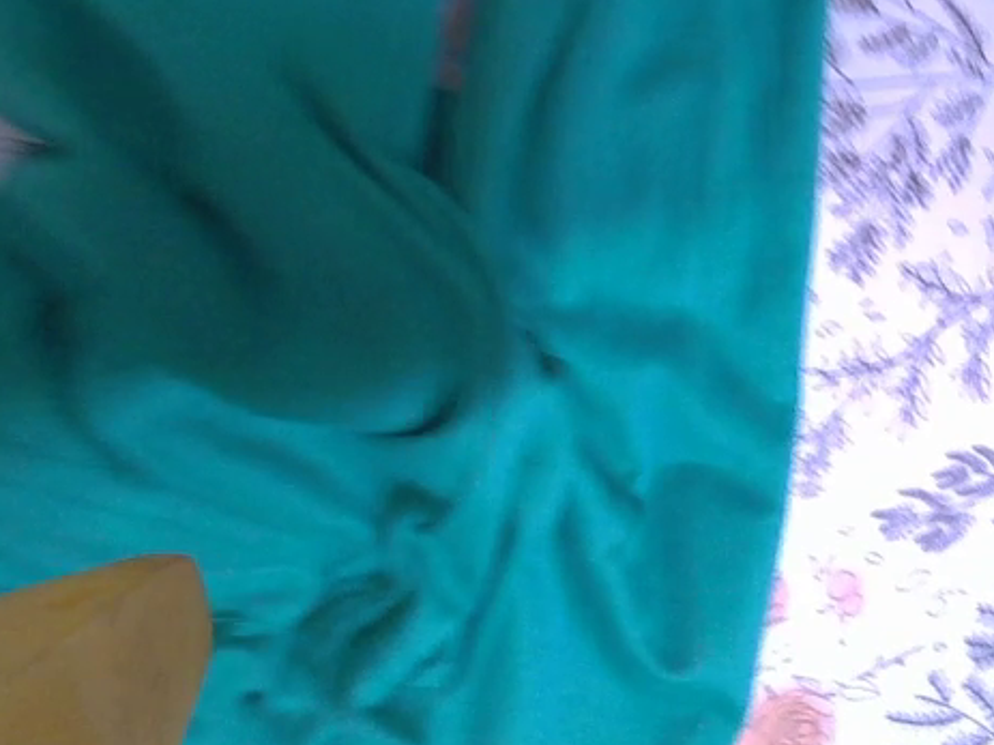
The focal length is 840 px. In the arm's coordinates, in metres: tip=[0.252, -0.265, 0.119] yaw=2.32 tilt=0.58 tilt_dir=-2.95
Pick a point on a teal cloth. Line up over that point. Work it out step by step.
Teal cloth: at (439, 370)
Going straight down, the gripper lands at: (470, 455)
Gap right in the image ≈ -0.007 m
Gap up in the image ≈ 0.019 m
Image right, in the arm's axes = (cos(yaw), sin(yaw)) = (cos(2.32), sin(2.32)) = (-0.681, 0.732)
Image up, in the arm's axes = (-sin(yaw), cos(yaw)) = (-0.732, -0.681)
Move = gap right × image right + gap up × image up = -0.007 × (-0.681, 0.732) + 0.019 × (-0.732, -0.681) = (-0.009, -0.018) m
Target = tip + move = (0.252, -0.265) + (-0.009, -0.018) = (0.243, -0.283) m
Distance to move = √((-0.009)² + (-0.018)²) = 0.02012 m
Lined up before moving (within 0.02 m)? 0.02012 ≥ 0.02, so no
